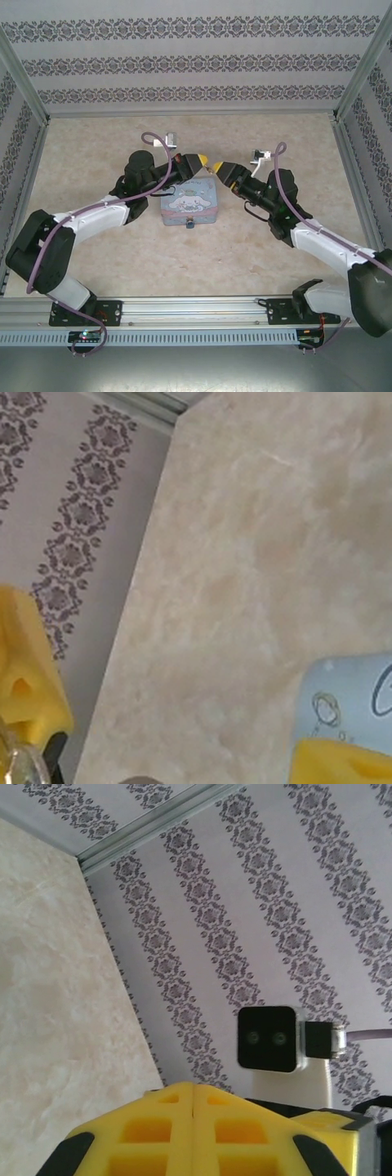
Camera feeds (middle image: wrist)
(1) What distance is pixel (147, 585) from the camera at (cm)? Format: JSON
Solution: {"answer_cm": 73.9}
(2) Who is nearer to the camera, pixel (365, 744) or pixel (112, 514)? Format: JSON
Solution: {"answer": "pixel (365, 744)"}
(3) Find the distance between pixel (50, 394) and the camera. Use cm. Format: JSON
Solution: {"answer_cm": 82.1}
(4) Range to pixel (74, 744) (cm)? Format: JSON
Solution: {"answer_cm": 77.0}
